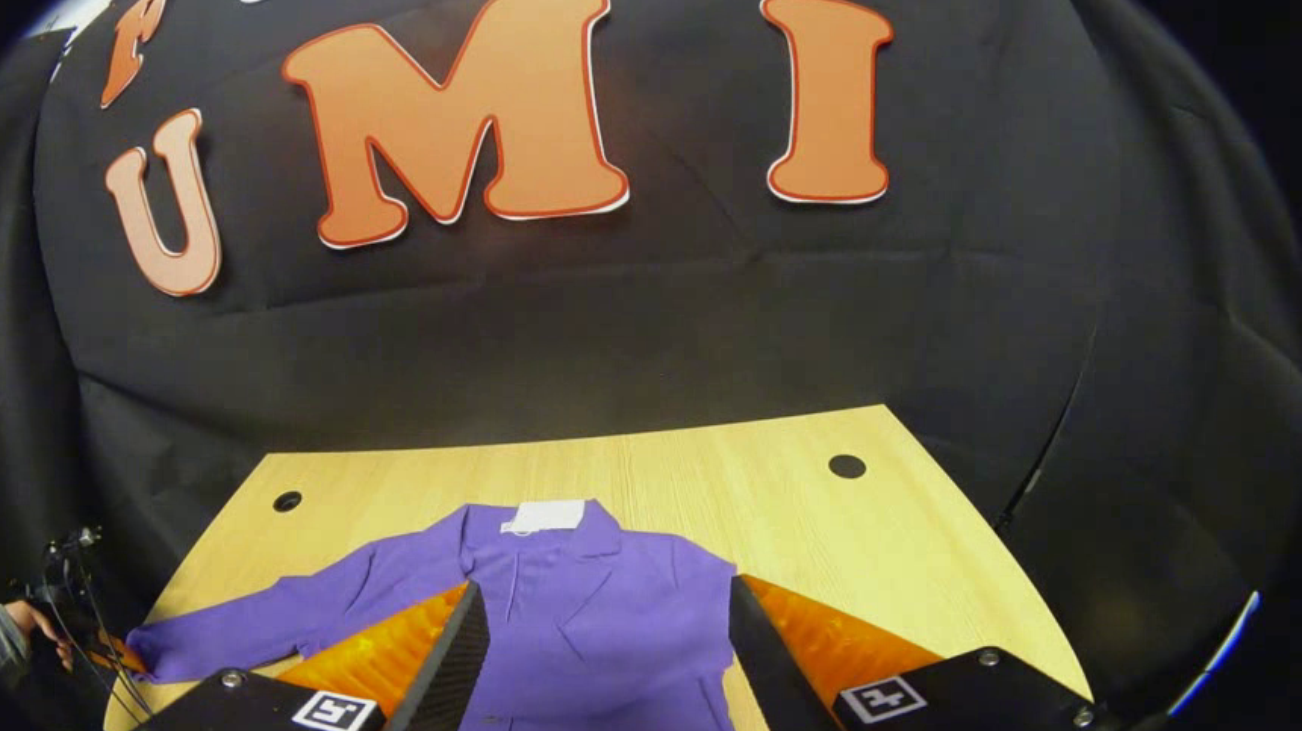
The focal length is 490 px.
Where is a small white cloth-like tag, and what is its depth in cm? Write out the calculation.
Location: (544, 513)
Edge pixels: (508, 521), (583, 511)
Size in pixels = √((583 - 508)² + (521 - 511)²) = 76 px
Real size ≈ 9.4 cm
Depth = focal length · real size / size in pixels = 490 · 9.4 / 76 = 60.6 cm
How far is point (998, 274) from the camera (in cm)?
50.5
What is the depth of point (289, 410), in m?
0.68
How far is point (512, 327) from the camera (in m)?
0.59
